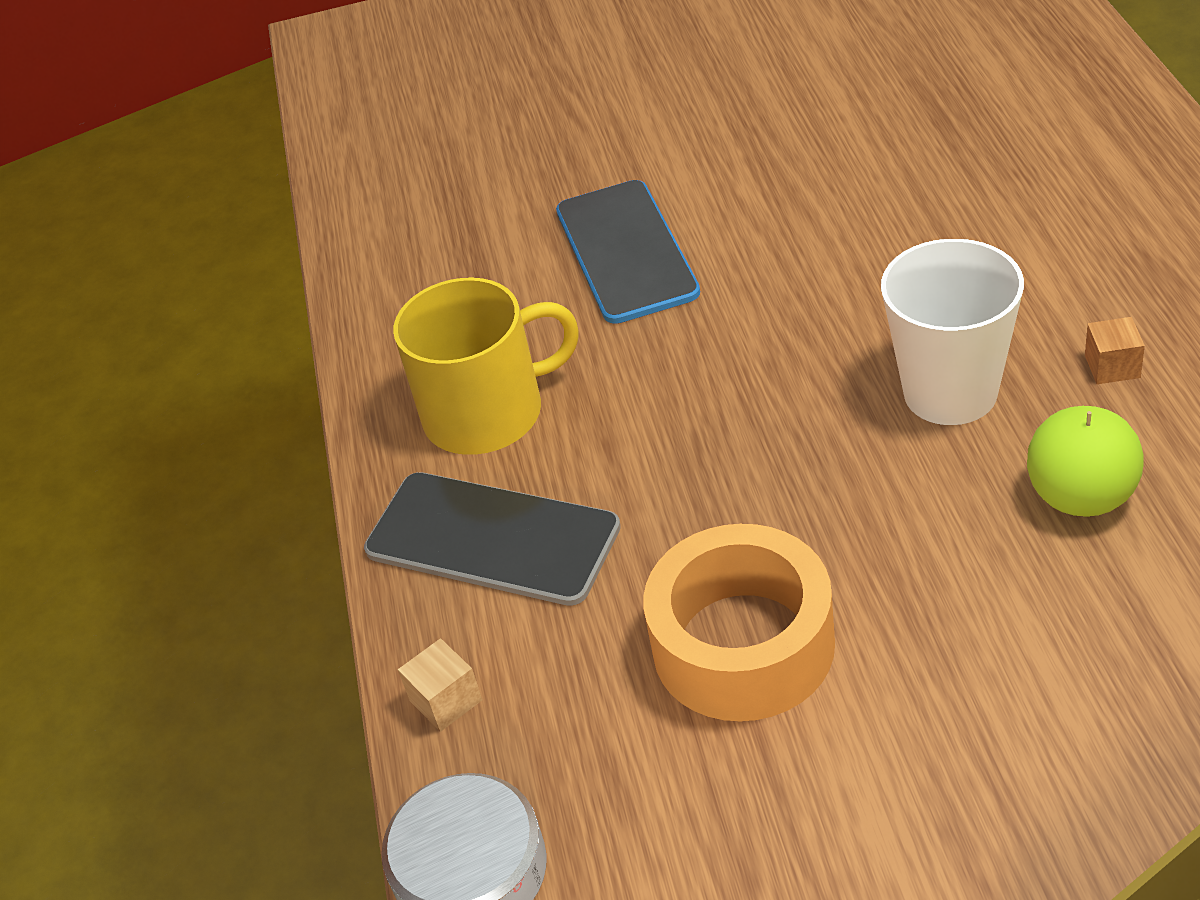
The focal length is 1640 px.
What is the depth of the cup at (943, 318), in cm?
105.7
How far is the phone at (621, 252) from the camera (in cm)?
129.5
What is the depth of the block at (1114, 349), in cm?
104.9
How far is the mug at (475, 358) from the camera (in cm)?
111.2
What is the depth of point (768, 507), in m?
1.05
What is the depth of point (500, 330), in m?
1.14
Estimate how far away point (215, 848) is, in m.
2.03
